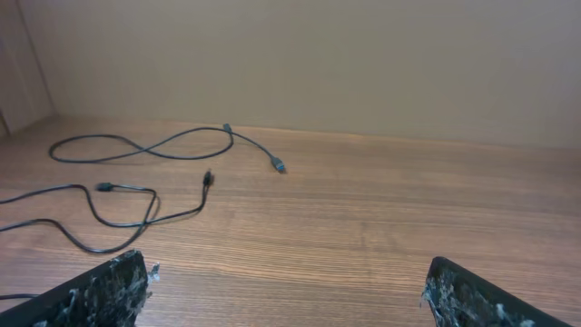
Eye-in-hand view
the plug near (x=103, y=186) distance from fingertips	0.41 meters
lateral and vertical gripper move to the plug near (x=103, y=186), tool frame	0.26 meters left and 0.14 meters down
